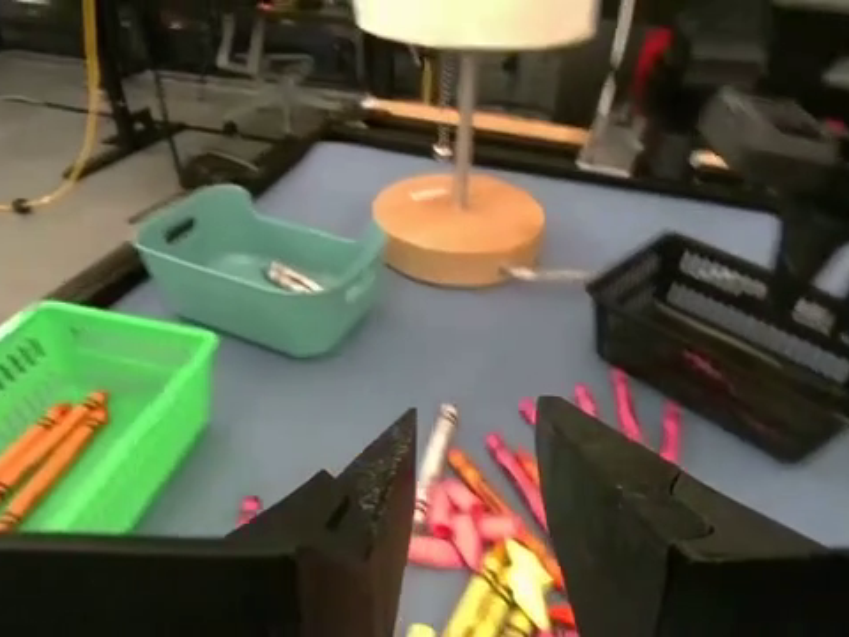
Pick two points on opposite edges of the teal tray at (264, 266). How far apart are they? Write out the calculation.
Physical span ≈ 16.3 cm
Edge pixels: (134, 237), (372, 298)
Span in pixels = sqrt((372 - 134)^2 + (298 - 237)^2) = 246 px
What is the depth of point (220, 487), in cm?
29.2
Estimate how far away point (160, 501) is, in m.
0.284
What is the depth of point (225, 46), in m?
2.803
